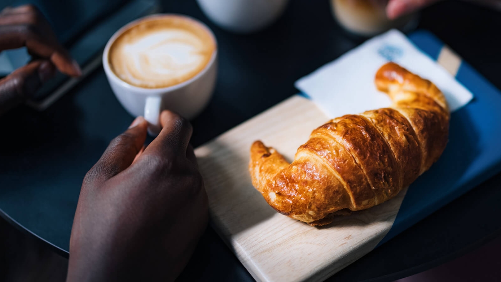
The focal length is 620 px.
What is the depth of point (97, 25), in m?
0.571
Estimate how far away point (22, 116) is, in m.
0.520
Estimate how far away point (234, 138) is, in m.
0.499
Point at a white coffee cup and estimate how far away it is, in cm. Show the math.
Pixel: (164, 96)
Opposite edges: (109, 83), (212, 86)
Span in pixels = √((212 - 109)² + (86 - 83)²) = 103 px
Physical span ≈ 8.1 cm
Distance = focal length · physical span / span in pixels = 620 · 8.1 / 103 = 48.8 cm
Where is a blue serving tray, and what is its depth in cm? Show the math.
Pixel: (467, 142)
Opposite edges: (378, 244), (496, 88)
Span in pixels = √((496 - 378)² + (244 - 88)²) = 196 px
Physical span ≈ 15.4 cm
Distance = focal length · physical span / span in pixels = 620 · 15.4 / 196 = 48.7 cm
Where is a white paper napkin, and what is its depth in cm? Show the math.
Pixel: (361, 74)
Opposite edges: (294, 84), (451, 74)
Span in pixels = √((451 - 294)² + (84 - 74)²) = 157 px
Physical span ≈ 13.5 cm
Distance = focal length · physical span / span in pixels = 620 · 13.5 / 157 = 53.3 cm
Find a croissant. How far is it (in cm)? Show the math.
Pixel: (358, 153)
Opposite edges: (268, 203), (447, 104)
Span in pixels = √((447 - 268)² + (203 - 104)²) = 205 px
Physical span ≈ 14.5 cm
Distance = focal length · physical span / span in pixels = 620 · 14.5 / 205 = 43.9 cm
